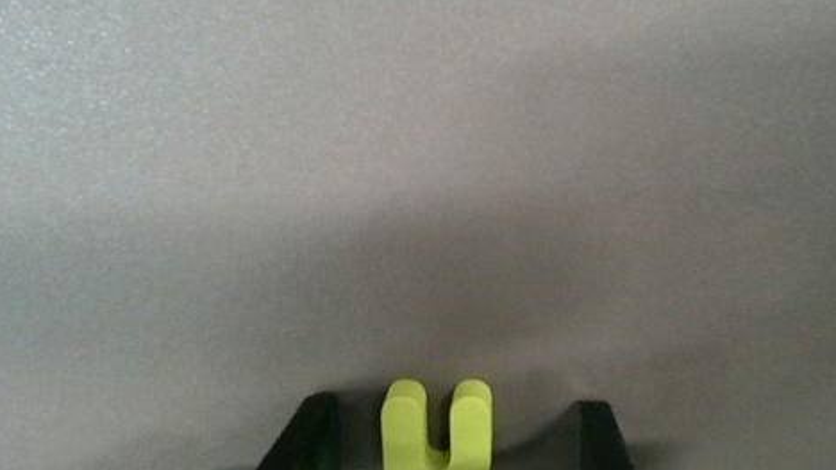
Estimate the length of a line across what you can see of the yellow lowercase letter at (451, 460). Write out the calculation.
Actual size ≈ 2.3 cm
Edge pixels: (383, 460), (492, 460)
Size in the image = 492 - 383 = 109 px
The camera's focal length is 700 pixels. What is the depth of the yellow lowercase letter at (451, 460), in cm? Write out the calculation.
Distance = focal length × actual size / size in the image = 700 × 2.3 / 109 = 14.8 cm
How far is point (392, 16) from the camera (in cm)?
13.5
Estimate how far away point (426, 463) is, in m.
0.14
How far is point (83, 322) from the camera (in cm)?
14.9
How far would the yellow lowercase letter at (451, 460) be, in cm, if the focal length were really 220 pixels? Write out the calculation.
Distance = focal length × actual size / size in the image = 220 × 2.3 / 109 = 4.6 cm
